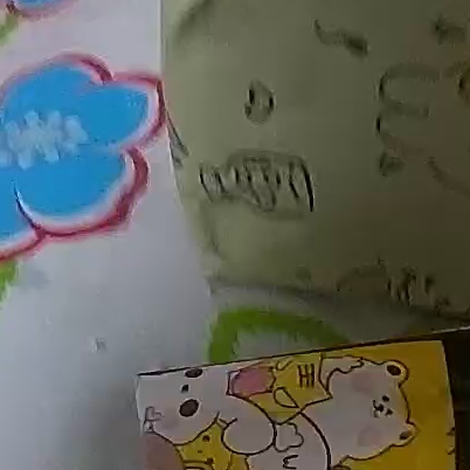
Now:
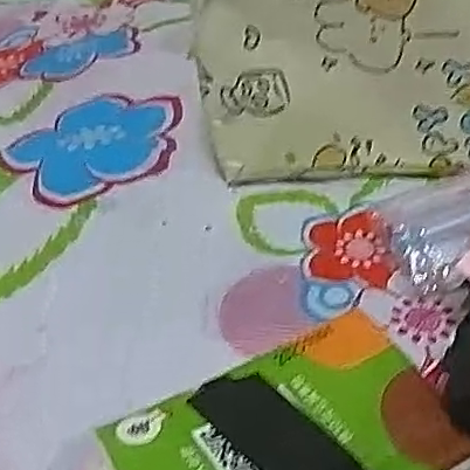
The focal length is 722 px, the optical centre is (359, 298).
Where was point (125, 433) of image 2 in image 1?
out of view
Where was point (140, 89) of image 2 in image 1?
[123, 54]
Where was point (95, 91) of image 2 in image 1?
[63, 47]
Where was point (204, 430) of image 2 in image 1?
out of view
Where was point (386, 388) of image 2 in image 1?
out of view
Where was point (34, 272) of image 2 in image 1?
out of view
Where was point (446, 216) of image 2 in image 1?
out of view
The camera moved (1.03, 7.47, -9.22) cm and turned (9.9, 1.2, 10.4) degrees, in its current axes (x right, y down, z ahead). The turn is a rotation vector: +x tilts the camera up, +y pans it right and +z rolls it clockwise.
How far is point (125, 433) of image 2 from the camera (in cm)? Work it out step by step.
Same point in image 1: out of view, so can't triangulate
Estimated depth ≈ 15.0 cm
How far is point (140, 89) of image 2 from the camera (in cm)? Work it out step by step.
Same point in image 1: (123, 54)
Lens distortion: too large to triangulate
Estimated depth ≈ 33.1 cm
